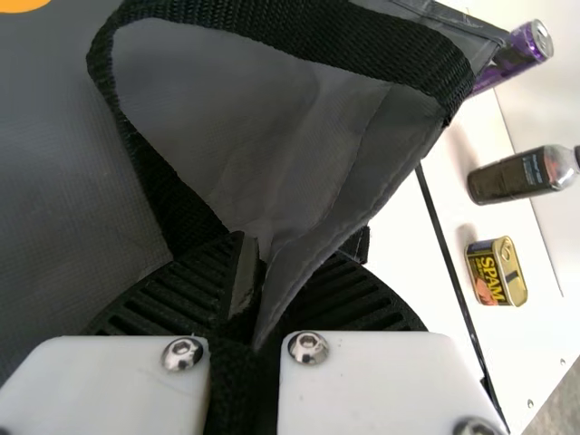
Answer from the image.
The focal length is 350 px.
The estimated depth of the can seen at [494, 267] from the camera is 0.485 m.
The real-world width of the can seen at [494, 267] is close to 0.071 m.
The range from the camera to the dark cylindrical bottle seen at [545, 169] is 0.463 m.
